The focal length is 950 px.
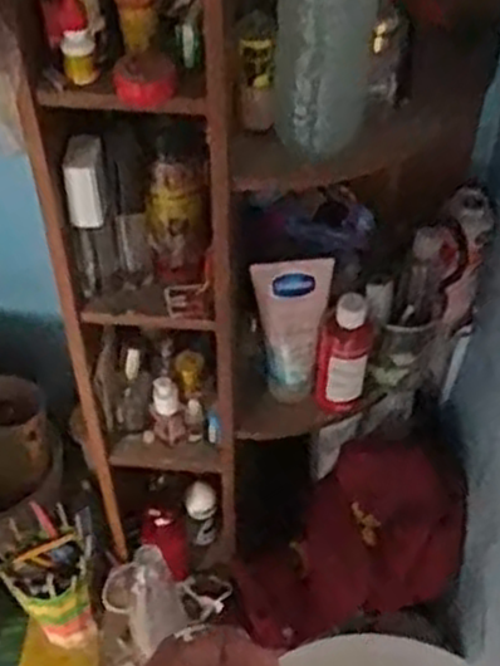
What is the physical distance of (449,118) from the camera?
0.885 meters

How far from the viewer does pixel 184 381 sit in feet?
3.203

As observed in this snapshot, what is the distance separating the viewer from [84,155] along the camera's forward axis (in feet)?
2.407

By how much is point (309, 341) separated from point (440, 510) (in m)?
0.253

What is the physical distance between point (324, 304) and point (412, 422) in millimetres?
264

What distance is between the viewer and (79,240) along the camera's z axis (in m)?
0.794

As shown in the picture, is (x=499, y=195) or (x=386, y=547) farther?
(x=386, y=547)

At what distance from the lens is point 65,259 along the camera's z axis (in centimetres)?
79.0

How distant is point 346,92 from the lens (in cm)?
69.1

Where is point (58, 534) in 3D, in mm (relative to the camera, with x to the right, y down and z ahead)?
(-225, 237, 1102)

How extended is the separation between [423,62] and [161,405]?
0.407 metres

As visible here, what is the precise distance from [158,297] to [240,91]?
21.4cm

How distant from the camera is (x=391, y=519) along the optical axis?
1062 millimetres

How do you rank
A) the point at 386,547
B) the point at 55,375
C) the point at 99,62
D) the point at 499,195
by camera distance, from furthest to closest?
1. the point at 55,375
2. the point at 386,547
3. the point at 499,195
4. the point at 99,62

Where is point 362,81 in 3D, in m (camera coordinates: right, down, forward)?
(0.080, -0.180, 0.691)

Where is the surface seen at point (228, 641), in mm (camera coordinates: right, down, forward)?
(-8, 116, 352)

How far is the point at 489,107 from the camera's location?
90.6cm

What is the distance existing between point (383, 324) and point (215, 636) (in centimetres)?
59.0

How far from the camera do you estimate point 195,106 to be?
666 mm

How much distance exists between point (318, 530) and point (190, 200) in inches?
19.98

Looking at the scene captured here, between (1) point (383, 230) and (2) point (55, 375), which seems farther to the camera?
(2) point (55, 375)

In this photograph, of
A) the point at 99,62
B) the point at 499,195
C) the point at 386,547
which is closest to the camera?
the point at 99,62

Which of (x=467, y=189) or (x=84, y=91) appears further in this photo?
(x=467, y=189)
